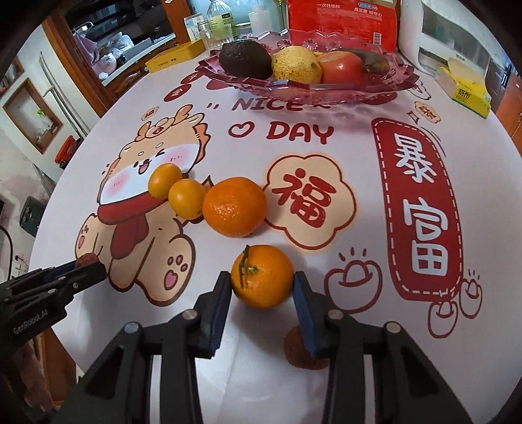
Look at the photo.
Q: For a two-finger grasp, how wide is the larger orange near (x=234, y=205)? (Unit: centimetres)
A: about 4.3cm
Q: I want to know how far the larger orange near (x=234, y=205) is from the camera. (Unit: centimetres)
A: about 12.5cm
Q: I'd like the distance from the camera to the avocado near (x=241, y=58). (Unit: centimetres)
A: about 17.1cm
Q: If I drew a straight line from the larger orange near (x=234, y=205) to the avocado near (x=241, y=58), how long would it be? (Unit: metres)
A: about 0.187m
